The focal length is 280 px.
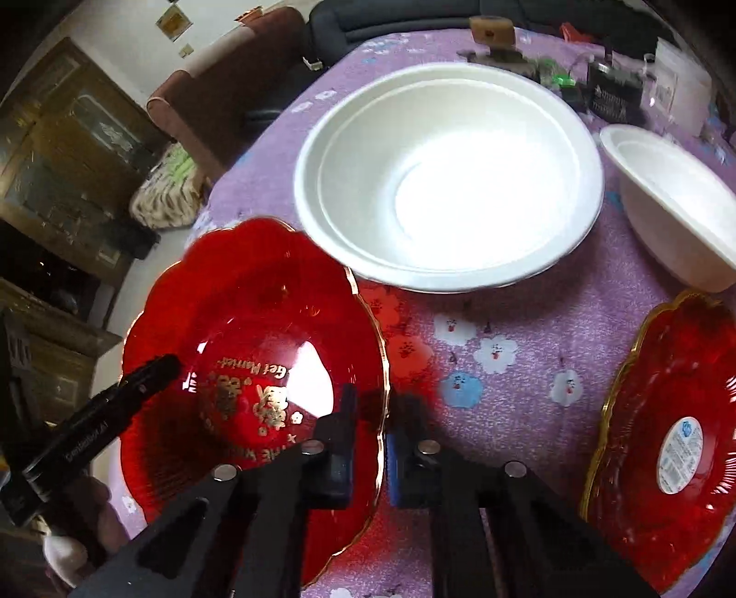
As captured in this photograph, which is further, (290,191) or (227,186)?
(227,186)

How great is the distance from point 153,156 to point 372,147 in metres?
3.236

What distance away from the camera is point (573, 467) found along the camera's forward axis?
0.291 feet

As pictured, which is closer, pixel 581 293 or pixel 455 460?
pixel 455 460

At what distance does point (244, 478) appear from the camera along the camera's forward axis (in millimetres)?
68

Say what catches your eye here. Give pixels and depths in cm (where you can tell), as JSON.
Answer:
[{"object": "round white label", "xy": [668, 441]}, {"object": "large white foam bowl", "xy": [448, 177], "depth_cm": 14.9}]

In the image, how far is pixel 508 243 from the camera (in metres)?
0.124

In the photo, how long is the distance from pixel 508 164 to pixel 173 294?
0.232 m

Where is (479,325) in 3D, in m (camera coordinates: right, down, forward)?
(0.056, 0.004, 0.128)

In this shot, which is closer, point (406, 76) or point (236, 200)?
point (406, 76)

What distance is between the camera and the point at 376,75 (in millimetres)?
249

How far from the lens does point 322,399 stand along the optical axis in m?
0.143

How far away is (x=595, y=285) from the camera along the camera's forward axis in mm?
110

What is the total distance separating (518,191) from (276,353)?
0.164m

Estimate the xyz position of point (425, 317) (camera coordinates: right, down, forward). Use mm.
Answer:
(31, 0, 139)

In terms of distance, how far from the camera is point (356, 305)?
131 mm

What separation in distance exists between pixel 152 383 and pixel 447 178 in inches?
8.85

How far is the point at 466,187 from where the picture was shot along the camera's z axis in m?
0.143
